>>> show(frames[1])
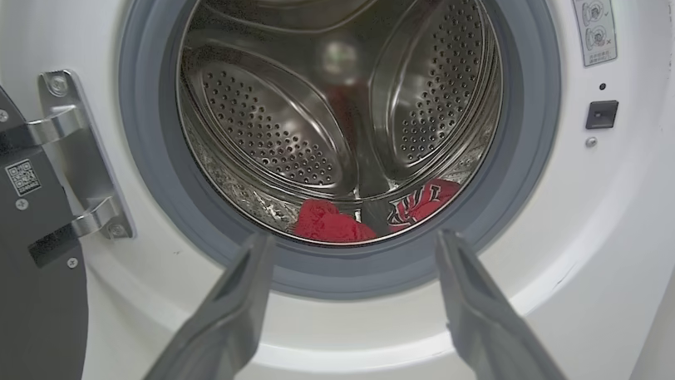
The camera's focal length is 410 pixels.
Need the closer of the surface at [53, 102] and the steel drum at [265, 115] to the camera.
The surface at [53, 102]
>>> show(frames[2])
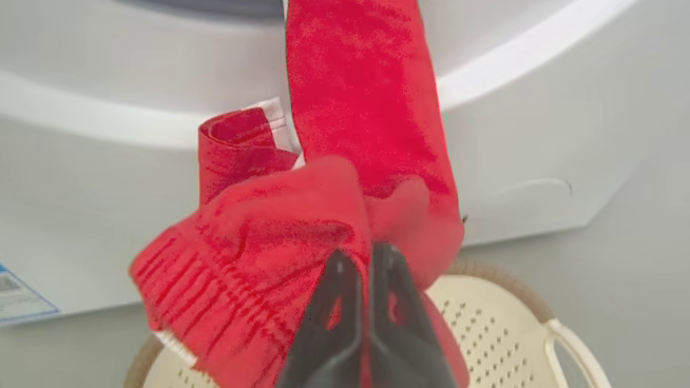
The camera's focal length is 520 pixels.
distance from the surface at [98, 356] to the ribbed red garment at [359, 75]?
39.7cm
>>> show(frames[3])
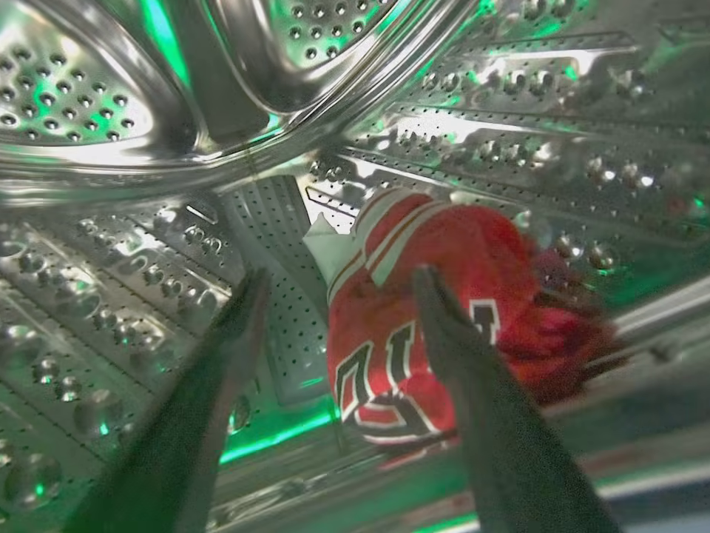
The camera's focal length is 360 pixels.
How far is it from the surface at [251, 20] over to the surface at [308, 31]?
4.5cm
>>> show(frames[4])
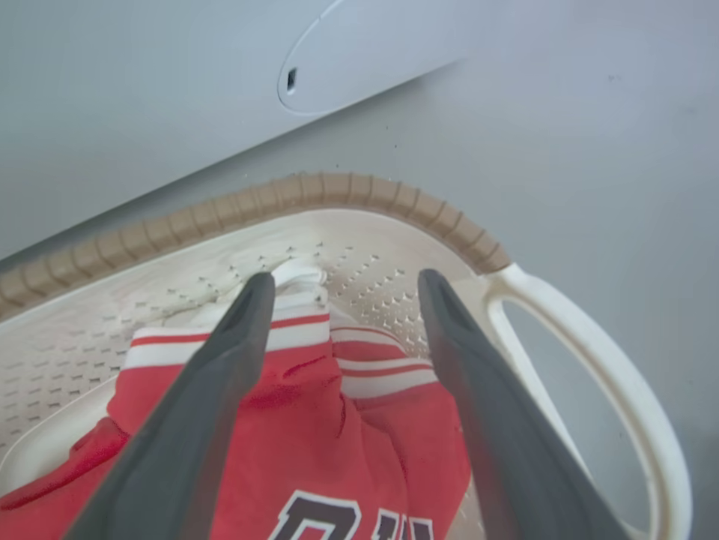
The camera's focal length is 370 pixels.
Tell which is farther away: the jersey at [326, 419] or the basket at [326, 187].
The jersey
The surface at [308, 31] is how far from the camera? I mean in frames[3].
27.8cm
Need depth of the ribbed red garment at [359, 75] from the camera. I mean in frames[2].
25.9cm
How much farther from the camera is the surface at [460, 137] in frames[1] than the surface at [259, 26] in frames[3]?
47.3cm
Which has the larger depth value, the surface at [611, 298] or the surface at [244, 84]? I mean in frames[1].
The surface at [244, 84]
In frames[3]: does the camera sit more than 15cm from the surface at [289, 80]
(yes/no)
Yes
